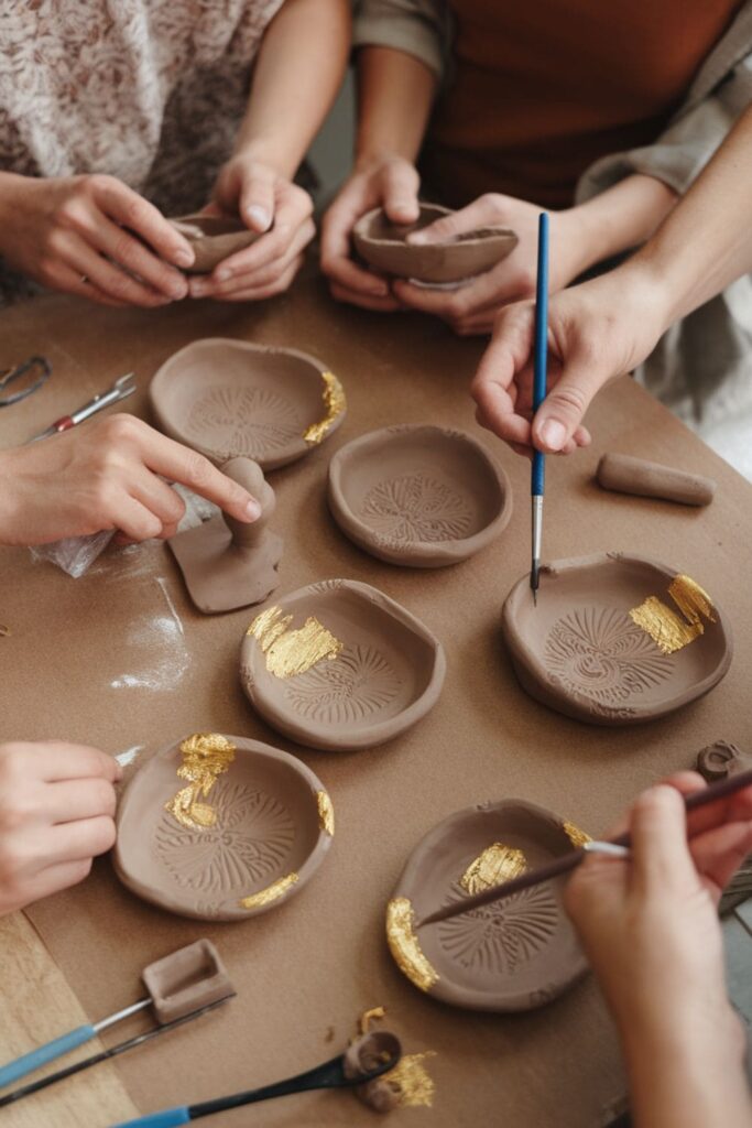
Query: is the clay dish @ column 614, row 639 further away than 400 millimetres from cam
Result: Yes
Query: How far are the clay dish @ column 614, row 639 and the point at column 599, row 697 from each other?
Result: Approximately 35 millimetres
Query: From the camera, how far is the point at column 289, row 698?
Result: Approximately 673 millimetres
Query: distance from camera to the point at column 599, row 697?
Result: Approximately 677 millimetres
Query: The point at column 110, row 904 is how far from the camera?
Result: Approximately 619 millimetres
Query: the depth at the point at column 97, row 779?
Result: Approximately 627 millimetres
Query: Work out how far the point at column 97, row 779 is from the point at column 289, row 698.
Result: Approximately 89 millimetres
